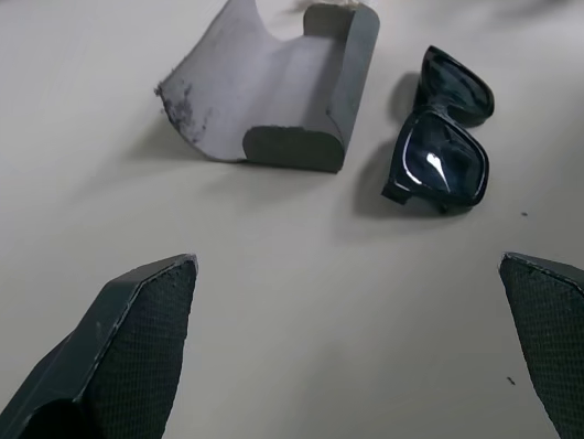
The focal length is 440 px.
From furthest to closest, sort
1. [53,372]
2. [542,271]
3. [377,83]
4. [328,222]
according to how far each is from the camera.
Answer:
1. [377,83]
2. [328,222]
3. [542,271]
4. [53,372]

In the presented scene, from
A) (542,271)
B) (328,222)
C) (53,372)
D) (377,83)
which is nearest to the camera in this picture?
(53,372)

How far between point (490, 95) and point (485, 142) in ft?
0.13

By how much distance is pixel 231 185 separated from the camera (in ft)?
0.76

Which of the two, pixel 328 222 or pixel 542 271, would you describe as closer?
pixel 542 271

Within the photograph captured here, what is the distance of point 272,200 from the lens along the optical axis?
0.22m

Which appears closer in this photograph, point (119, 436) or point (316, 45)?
point (119, 436)

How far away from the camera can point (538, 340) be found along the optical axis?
3.28 inches

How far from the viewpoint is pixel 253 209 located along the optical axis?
0.22 metres

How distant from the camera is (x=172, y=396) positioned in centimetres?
8.4

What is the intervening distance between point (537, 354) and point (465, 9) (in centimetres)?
33.0

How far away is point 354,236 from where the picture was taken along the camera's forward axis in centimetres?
20.1

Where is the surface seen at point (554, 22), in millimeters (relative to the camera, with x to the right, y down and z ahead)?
(194, -145, 318)

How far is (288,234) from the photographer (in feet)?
0.67

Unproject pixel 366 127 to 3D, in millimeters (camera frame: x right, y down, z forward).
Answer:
(43, -53, 253)

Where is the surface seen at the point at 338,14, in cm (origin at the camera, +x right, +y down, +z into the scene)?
(3.4, -14.8, 32.0)

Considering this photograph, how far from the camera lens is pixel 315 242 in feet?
0.66

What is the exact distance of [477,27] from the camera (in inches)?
12.59

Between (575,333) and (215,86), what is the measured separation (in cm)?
24.7

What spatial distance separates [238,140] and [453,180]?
118 mm

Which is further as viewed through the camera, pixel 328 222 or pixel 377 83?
pixel 377 83

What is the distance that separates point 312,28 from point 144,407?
0.31 m

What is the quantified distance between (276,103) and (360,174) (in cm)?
7.4
